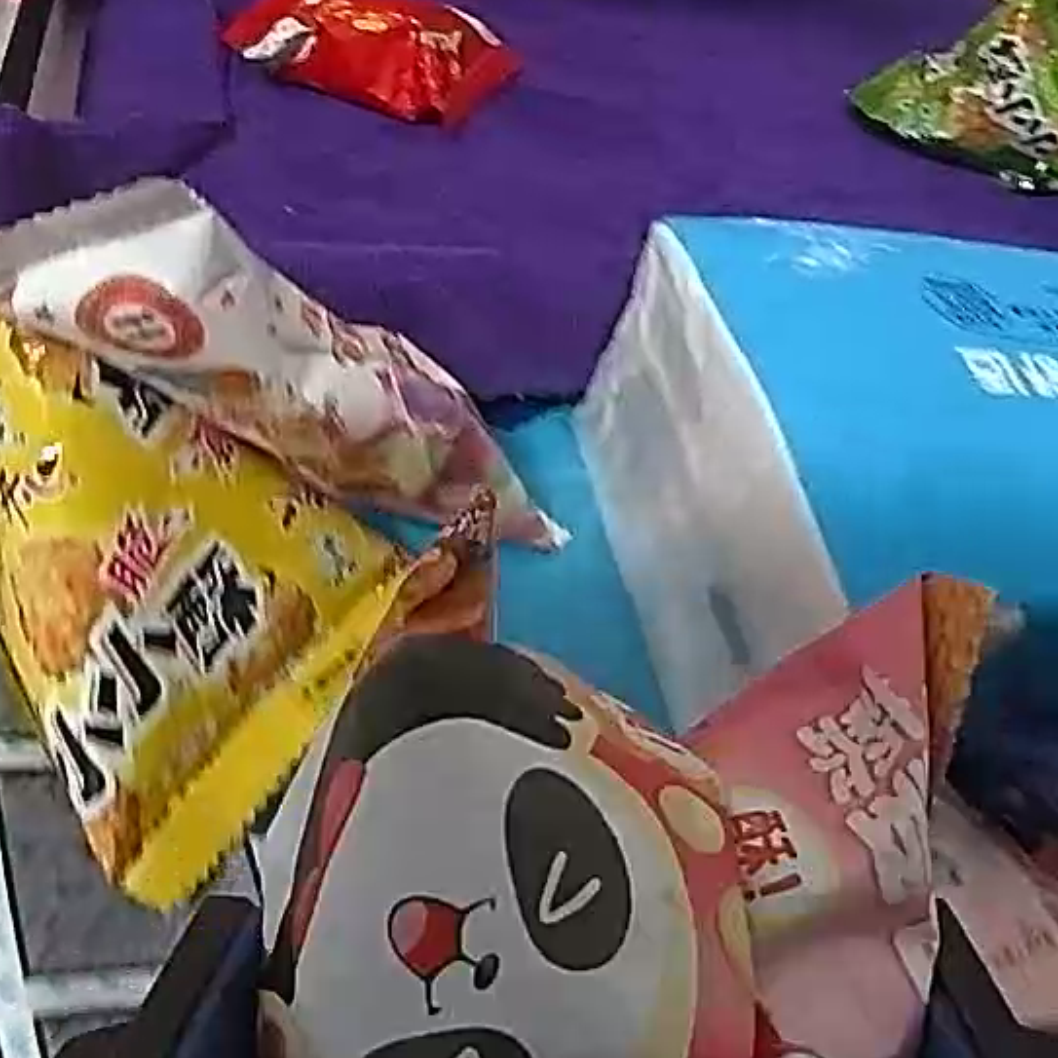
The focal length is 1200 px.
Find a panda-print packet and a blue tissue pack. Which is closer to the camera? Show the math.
Panda-print packet: at (567, 945), depth: about 8.9 cm
Blue tissue pack: at (815, 417), depth: about 16.5 cm
Depths: 8.9 < 16.5
Answer: panda-print packet
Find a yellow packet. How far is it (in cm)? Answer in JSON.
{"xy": [188, 603], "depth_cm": 15.5}
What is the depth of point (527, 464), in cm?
22.4
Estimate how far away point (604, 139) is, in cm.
30.4
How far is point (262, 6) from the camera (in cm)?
27.8
